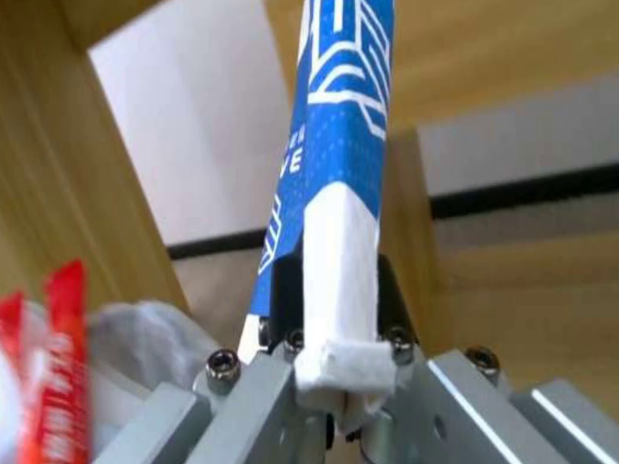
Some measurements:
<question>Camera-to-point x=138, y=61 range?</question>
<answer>110.9 centimeters or so.</answer>
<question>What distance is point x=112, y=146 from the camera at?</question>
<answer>Roughly 97.1 centimeters from the viewpoint.</answer>
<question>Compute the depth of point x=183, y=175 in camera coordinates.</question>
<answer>Around 123.1 centimeters.</answer>
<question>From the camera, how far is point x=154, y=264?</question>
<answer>Point x=154, y=264 sits about 107.1 centimeters away.</answer>
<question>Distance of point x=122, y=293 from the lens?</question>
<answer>96.4 centimeters.</answer>
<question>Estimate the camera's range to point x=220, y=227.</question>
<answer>127.1 centimeters or so.</answer>
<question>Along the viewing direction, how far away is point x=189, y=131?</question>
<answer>It's roughly 115.6 centimeters from the lens.</answer>
